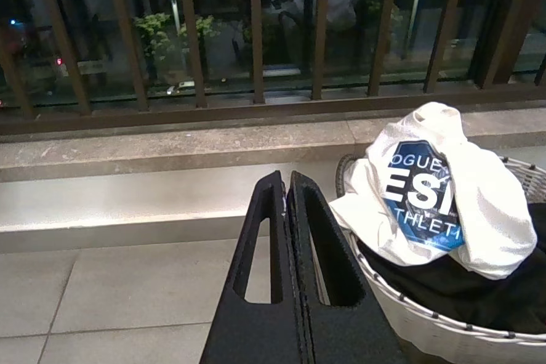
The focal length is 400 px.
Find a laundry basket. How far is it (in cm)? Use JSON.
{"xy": [474, 361], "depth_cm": 51.3}
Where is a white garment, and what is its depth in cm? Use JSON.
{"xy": [404, 222], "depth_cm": 52.7}
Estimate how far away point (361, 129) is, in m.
0.893
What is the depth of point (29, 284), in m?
0.963
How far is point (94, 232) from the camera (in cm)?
100.9
